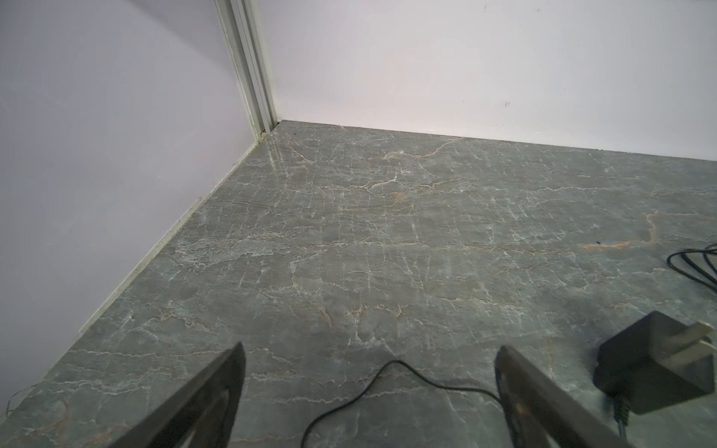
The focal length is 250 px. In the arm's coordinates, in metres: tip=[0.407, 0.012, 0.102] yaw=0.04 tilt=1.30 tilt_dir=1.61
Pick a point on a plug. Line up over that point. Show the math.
Plug: at (655, 364)
Where the gripper would land: (361, 426)
Gap right in the picture: about 0.155 m
Gap up in the picture: about 0.012 m
Picture right, in the arm's axes = (cos(yaw), sin(yaw)) = (cos(0.04), sin(0.04)) = (0.999, 0.040)
Picture up, in the arm's axes = (-sin(yaw), cos(yaw)) = (-0.040, 0.999)
Move = gap right * picture right + gap up * picture up = 0.155 * (0.999, 0.040) + 0.012 * (-0.040, 0.999) = (0.154, 0.018) m
Goal = tip + move = (0.407, 0.012) + (0.154, 0.018) = (0.561, 0.030) m
Length of the move = sqrt(0.154^2 + 0.018^2) = 0.155 m
Lined up before moving (within 0.02 m)? 0.155 >= 0.02, so no
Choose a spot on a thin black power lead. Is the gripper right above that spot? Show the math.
Thin black power lead: at (397, 361)
Where the gripper would land: (361, 426)
Gap right in the picture: about 0.025 m
Gap up in the picture: about 0.033 m
Picture right, in the arm's axes = (cos(yaw), sin(yaw)) = (cos(0.04), sin(0.04)) = (0.999, 0.040)
Picture up, in the arm's axes = (-sin(yaw), cos(yaw)) = (-0.040, 0.999)
Move = gap right * picture right + gap up * picture up = 0.025 * (0.999, 0.040) + 0.033 * (-0.040, 0.999) = (0.024, 0.034) m
Goal = tip + move = (0.407, 0.012) + (0.024, 0.034) = (0.431, 0.046) m
Length of the move = sqrt(0.024^2 + 0.034^2) = 0.042 m
Lined up (within 0.02 m)? 0.042 >= 0.02, so no
